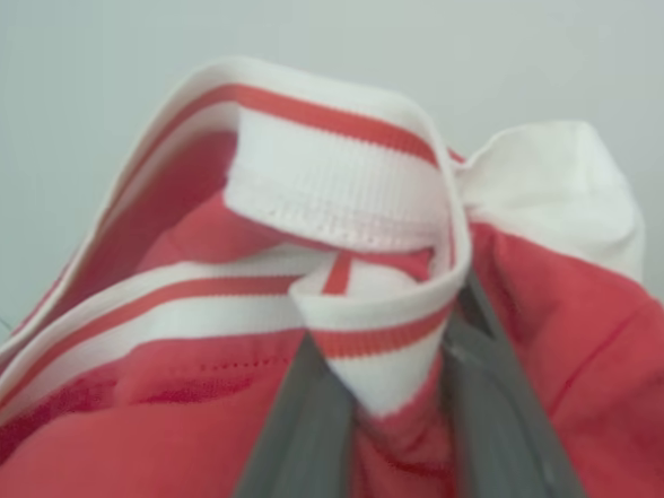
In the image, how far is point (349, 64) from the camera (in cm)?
39.3

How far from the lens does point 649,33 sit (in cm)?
30.6

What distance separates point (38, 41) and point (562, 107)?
452mm

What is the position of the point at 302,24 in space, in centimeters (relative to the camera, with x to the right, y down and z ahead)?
(-2.2, -16.4, 39.2)

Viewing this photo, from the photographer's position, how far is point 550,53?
0.335 m

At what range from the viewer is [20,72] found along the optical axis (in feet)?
1.734

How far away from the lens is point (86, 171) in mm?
564

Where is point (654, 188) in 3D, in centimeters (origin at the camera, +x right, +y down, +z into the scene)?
(21.7, -4.0, 35.2)

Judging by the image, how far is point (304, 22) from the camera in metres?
0.391

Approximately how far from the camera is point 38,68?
1.693 ft

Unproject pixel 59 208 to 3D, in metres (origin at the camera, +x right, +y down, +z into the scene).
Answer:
(-0.291, -0.045, 0.612)

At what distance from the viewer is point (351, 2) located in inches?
14.55

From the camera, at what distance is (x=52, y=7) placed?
0.474 metres
